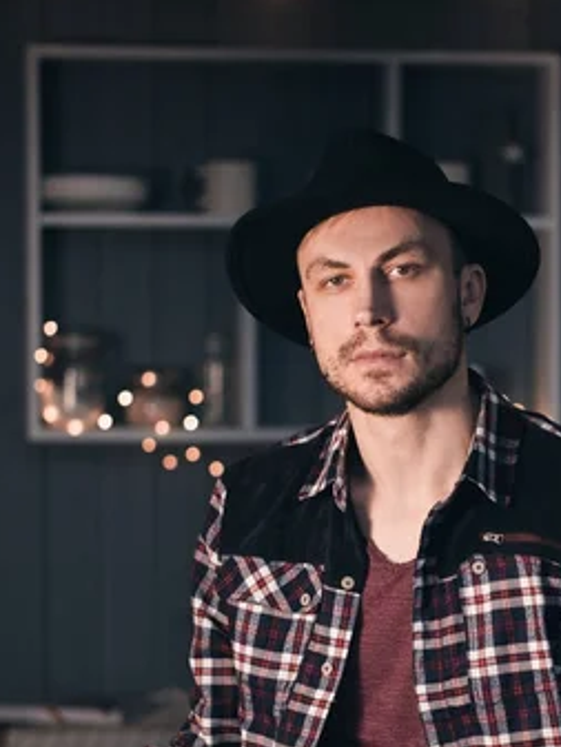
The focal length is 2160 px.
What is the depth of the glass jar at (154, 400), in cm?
507.8
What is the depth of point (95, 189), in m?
4.96
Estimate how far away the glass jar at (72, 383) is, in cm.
504.7
